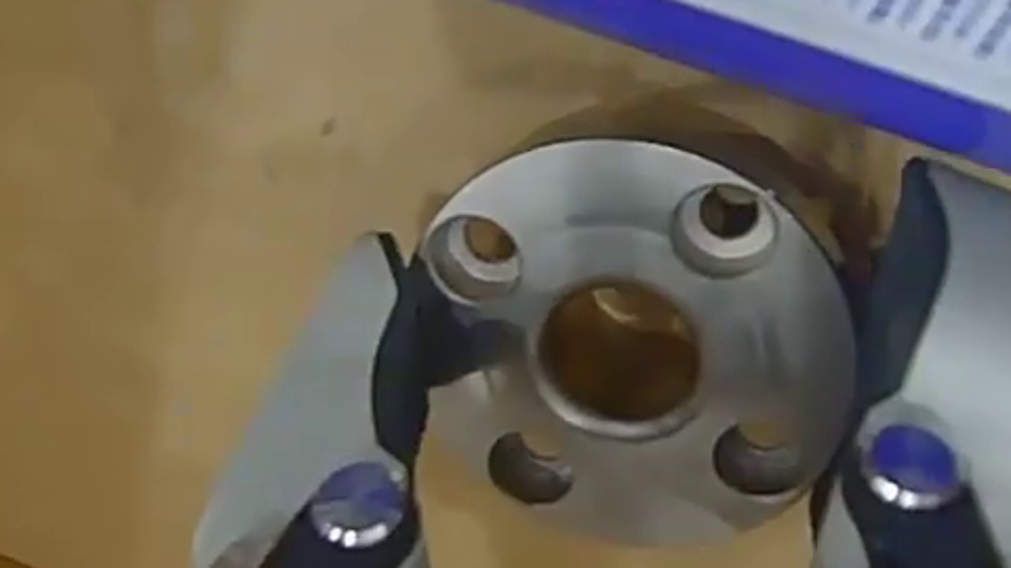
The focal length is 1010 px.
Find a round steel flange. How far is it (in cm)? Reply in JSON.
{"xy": [632, 364], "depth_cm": 11.0}
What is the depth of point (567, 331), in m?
0.109
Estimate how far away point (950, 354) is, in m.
0.087
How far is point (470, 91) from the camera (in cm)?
13.5
